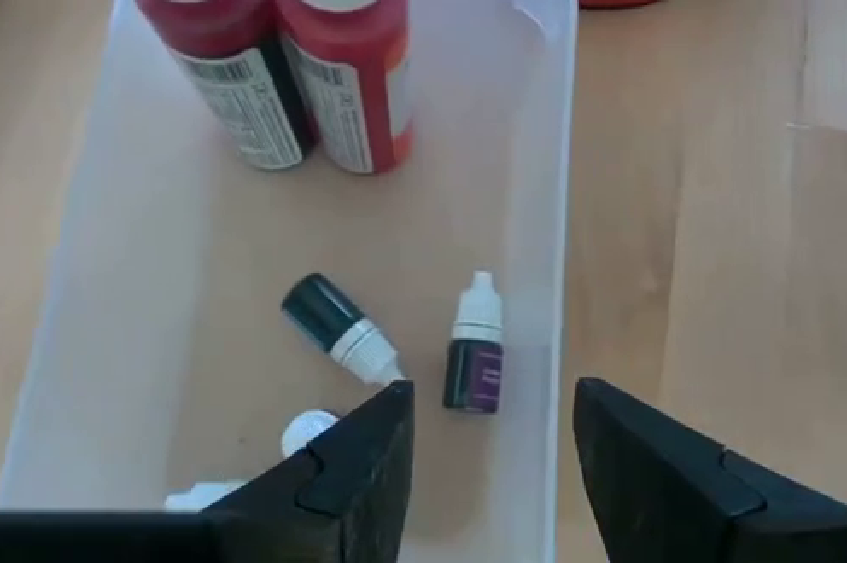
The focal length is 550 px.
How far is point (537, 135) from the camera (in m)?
0.222
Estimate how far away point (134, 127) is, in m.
0.218
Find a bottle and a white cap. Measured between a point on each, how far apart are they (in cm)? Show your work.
Bottle: at (221, 33), depth ≈ 14.7 cm
White cap: at (478, 323), depth ≈ 19.0 cm
Offset across the image ≈ 10.6 cm
Depth offset = 19.0 − 14.7 = 4.3 cm
Total distance = √(offset across the image² + depth offset²) = √(10.6² + 4.3²) = 11.4 cm
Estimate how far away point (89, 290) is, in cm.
20.3
